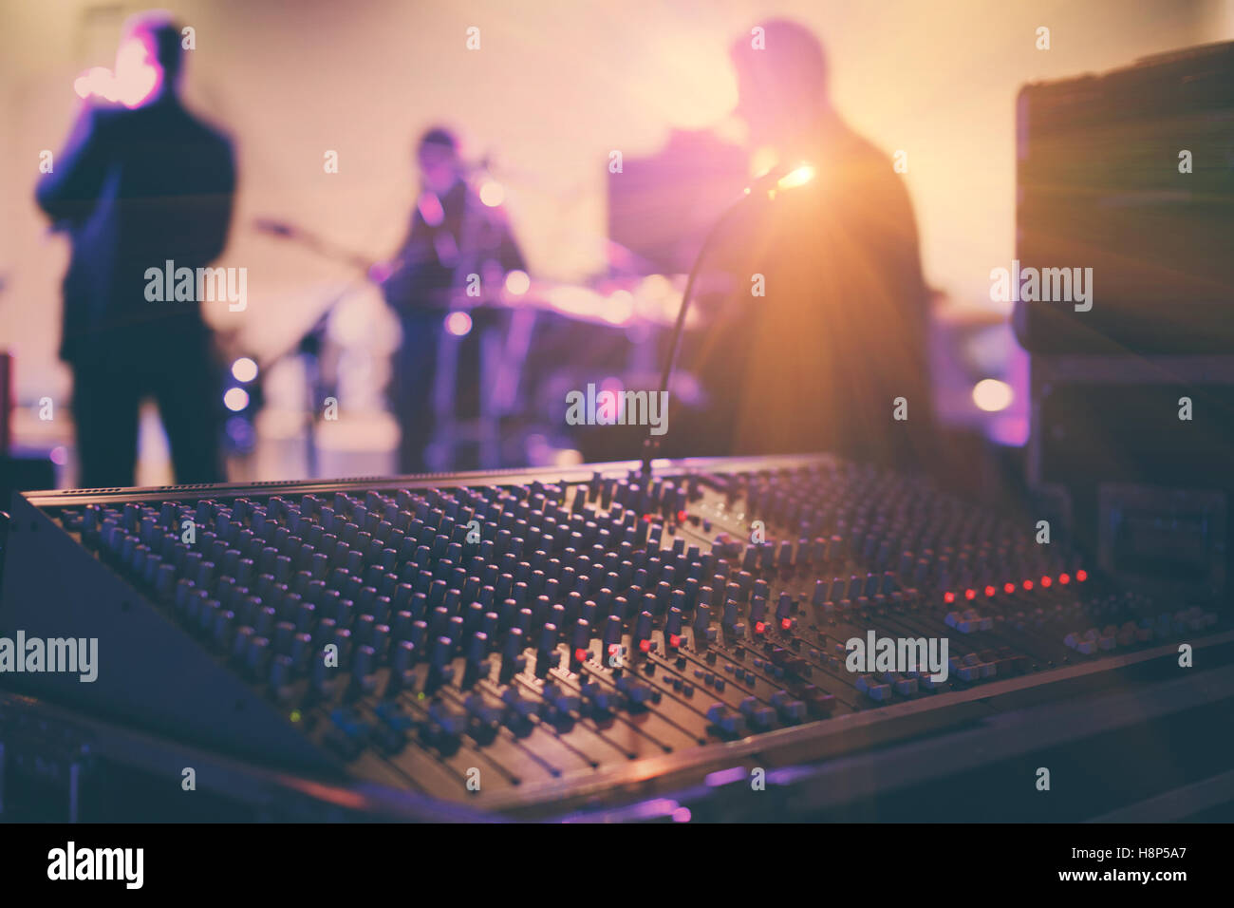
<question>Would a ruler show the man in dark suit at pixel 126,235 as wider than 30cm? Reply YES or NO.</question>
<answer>YES</answer>
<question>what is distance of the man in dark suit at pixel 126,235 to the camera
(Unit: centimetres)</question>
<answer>about 346cm</answer>
